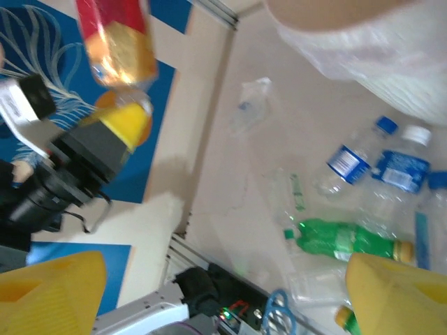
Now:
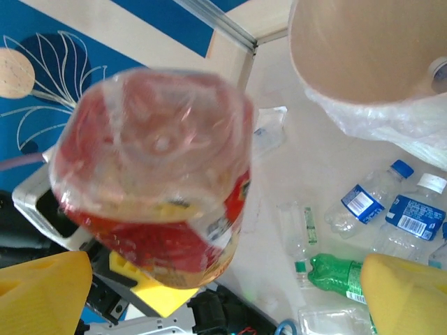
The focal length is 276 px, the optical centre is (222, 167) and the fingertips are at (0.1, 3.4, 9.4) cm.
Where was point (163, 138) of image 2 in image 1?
out of view
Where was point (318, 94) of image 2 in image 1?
[293, 31]
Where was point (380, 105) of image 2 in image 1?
[355, 26]
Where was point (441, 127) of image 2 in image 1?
[419, 43]
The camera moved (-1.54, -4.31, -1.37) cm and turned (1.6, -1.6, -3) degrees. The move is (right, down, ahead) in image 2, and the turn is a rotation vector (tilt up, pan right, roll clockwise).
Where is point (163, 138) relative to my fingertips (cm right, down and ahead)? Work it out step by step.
Same point in image 1: out of view, so can't triangulate
Estimated depth ≈ 8.7 cm
Right of the camera = (x - centre x) * depth / focal length = (163 - 222) * 8.7 / 276 = -1.9 cm
Down from the camera = (y - centre y) * depth / focal length = (138 - 167) * 8.7 / 276 = -0.9 cm
From the fingertips = (right, down, depth) - fingertips = (-1.9, -0.9, 8.7) - (0.1, 3.4, 9.4) = (-2.0, -4.3, -0.7) cm
Between the fingers? no
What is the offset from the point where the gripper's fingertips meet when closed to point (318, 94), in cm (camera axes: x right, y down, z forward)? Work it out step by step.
Same point in image 1: (293, 31)
Lens distortion: small
With the camera's turn undone = (293, 31) rotated by (-1.6, 1.6, 3) degrees = (307, 43)
Parallax in y = 43 - 94 = -51 px
Pixels from centre = 43 - 167 = -124 px
Depth = (focal length * move down - pixels from centre * move ahead) / parallax = (276 * (-4.31) - (-124) * (-1.37)) / (-51) = (-1189.56 - 169.88) / (-51) = -1359.44 / (-51) = 26.7 cm
Right of the camera = (x - centre x) * depth / focal length = (318 - 222) * 26.7 / 276 = 9.3 cm
Down from the camera = (y - centre y) * depth / focal length = (94 - 167) * 26.7 / 276 = -7.1 cm
From the fingertips = (right, down, depth) - fingertips = (9.3, -7.1, 26.7) - (0.1, 3.4, 9.4) = (9.2, -10.5, 17.3) cm
Between the fingers? no
